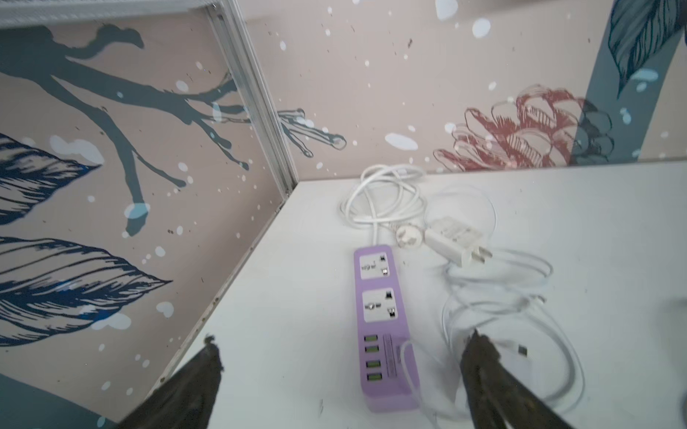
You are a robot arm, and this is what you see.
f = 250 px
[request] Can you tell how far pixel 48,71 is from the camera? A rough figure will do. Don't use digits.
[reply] Twenty-four centimetres.
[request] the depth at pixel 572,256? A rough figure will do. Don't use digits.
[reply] Twenty-nine centimetres.
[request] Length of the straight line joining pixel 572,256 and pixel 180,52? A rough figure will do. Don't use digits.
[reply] Fifty-eight centimetres.
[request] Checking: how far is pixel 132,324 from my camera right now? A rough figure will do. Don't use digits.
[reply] Thirty-one centimetres.
